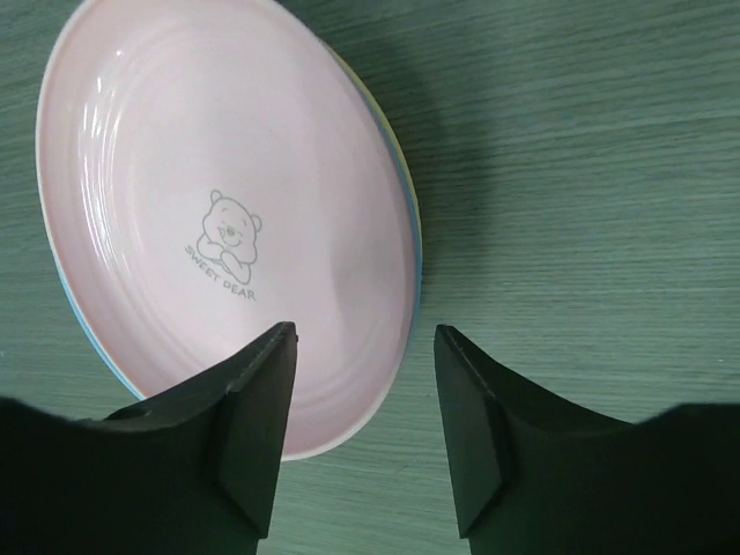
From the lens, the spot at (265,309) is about 21.8 centimeters away.
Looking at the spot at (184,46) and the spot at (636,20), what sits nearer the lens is the spot at (636,20).
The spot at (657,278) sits 17.6 centimeters from the camera.
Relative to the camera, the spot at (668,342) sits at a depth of 18.2 centimeters.
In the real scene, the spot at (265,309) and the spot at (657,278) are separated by 16.9 centimeters, point to point.
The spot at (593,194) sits 17.4 centimeters from the camera.
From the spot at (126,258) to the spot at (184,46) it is 11.5 centimeters.
